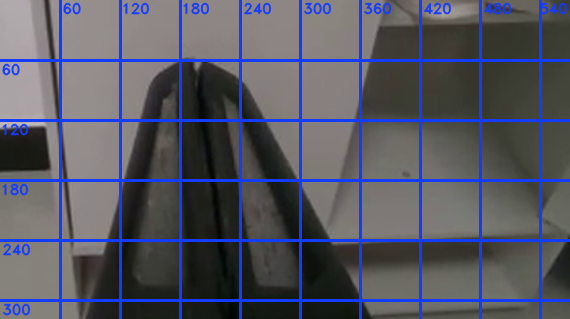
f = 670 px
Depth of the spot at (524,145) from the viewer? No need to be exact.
It's 29 inches away.
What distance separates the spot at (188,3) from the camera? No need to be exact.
It's about 17 inches away.
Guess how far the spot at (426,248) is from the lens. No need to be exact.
About 32 inches.
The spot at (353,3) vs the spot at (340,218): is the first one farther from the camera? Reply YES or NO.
NO
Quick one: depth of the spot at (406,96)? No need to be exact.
I'd estimate 32 inches.
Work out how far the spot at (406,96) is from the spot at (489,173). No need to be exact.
roughly 5 inches
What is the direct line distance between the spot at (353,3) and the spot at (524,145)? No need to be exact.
It comes to 14 inches.
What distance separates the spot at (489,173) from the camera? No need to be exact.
Looks like 29 inches.
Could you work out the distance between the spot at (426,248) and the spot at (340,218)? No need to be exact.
Somewhere around 7 inches.
